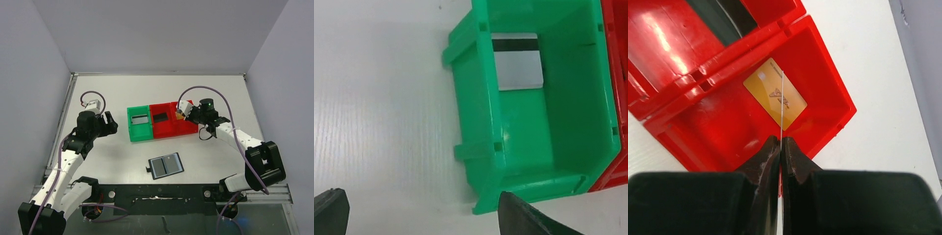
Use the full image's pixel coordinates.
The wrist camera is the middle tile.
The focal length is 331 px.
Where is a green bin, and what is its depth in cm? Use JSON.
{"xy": [555, 157], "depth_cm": 33.4}
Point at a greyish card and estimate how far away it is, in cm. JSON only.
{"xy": [519, 65], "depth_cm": 32.8}
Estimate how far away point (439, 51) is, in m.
0.315
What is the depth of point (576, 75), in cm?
29.7
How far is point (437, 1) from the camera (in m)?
0.317
